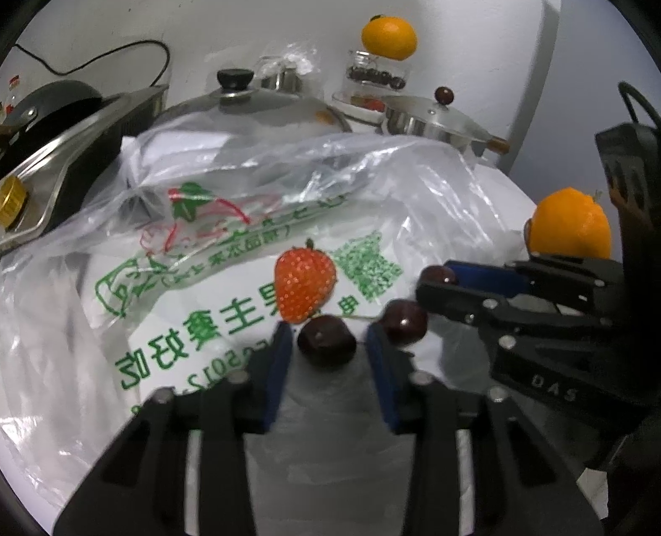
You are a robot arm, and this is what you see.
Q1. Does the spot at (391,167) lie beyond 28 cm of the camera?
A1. No.

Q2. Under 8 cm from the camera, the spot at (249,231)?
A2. No.

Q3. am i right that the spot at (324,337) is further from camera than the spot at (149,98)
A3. No.

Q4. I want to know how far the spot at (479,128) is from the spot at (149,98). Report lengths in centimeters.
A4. 48.7

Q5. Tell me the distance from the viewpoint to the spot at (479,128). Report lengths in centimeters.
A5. 29.6

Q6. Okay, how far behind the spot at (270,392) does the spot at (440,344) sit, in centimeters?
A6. 6.5

